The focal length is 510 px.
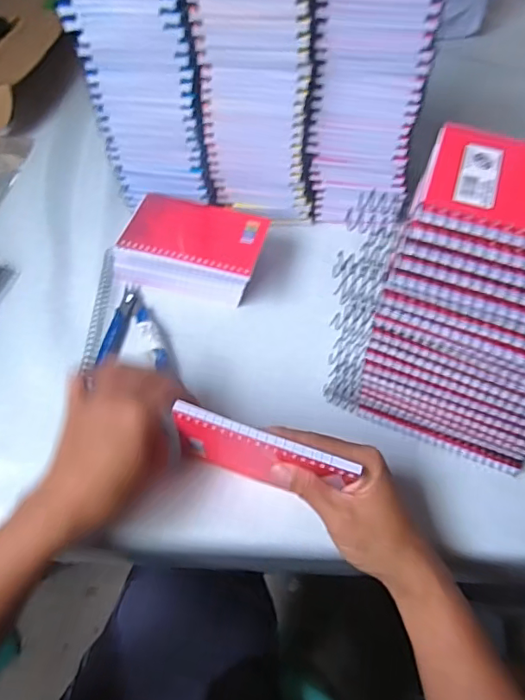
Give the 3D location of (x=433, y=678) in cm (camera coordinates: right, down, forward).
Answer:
(10.3, 20.0, 33.9)

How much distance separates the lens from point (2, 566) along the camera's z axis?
30.7cm

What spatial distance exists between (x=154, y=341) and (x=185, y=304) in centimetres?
5.5

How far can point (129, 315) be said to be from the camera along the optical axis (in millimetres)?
485

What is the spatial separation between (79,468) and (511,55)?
865mm

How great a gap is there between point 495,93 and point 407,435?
57.6 centimetres

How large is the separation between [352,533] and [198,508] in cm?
12.4

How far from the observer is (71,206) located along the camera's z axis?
0.552 meters

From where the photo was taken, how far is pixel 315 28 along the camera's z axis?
0.378m

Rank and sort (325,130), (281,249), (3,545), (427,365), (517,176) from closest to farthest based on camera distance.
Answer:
(517,176), (3,545), (427,365), (325,130), (281,249)

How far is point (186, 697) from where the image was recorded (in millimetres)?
440

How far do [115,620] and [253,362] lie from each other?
28.3 centimetres

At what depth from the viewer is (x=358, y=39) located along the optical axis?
39.1 centimetres

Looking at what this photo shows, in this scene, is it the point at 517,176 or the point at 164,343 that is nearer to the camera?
the point at 517,176

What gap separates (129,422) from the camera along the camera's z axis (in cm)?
34.8

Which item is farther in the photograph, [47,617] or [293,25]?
[47,617]

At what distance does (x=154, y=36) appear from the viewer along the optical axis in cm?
38.2

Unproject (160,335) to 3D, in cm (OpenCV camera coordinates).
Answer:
(-9.6, -1.4, 47.1)

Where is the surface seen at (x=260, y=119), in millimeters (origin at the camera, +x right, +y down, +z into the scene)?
(-3, -205, 444)

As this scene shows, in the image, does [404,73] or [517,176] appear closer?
[517,176]

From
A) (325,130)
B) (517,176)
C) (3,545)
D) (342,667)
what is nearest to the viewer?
(517,176)

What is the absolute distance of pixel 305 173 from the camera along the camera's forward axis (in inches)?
19.52

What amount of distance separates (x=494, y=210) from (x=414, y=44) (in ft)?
0.666
